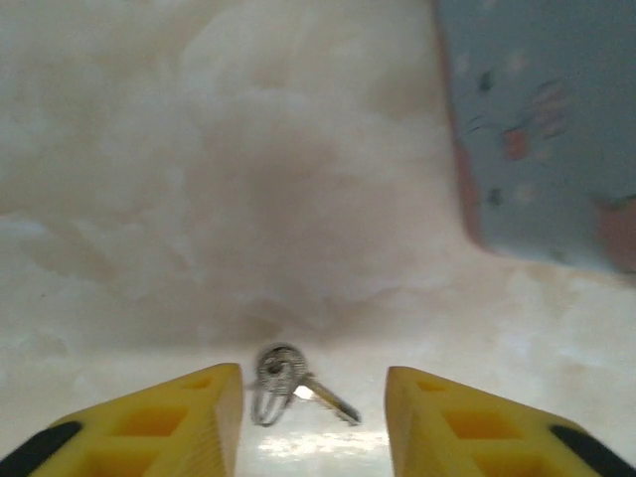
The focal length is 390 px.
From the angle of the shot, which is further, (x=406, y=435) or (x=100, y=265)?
(x=100, y=265)

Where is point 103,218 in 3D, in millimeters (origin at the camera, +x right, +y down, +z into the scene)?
(-66, -8, 123)

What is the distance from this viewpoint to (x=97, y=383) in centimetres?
12.6

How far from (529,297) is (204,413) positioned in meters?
0.114

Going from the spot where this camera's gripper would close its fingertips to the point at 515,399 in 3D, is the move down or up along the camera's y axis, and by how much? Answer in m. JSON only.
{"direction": "down", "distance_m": 0.021}

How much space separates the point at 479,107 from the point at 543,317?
0.250 ft

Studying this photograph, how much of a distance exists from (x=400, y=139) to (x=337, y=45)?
0.120ft

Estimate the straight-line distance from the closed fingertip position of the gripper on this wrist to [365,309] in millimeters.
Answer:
42

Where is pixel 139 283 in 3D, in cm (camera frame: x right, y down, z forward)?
(-5.5, 1.3, 12.5)

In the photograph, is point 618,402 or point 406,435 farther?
point 618,402

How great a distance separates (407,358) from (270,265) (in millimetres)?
56

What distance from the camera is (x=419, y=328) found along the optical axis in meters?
0.131

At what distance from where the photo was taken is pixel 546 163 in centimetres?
8.2

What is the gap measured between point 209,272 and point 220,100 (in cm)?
5.5

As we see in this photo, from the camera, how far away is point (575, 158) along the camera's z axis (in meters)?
0.073

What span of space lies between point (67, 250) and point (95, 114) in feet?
0.144

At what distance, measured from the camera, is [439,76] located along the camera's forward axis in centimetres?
12.7

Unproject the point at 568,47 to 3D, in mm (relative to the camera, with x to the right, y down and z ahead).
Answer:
(47, -35, 70)

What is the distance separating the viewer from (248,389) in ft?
0.422

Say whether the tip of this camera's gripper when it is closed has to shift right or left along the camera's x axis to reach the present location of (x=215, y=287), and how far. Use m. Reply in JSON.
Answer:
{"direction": "left", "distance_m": 0.032}

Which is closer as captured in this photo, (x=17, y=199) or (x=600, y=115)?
(x=600, y=115)

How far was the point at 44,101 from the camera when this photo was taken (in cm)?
12.0

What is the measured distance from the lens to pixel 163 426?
73 mm

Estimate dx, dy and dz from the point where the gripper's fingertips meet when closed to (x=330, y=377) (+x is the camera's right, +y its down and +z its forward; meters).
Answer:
(0.006, 0.011, 0.037)

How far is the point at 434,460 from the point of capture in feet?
0.197
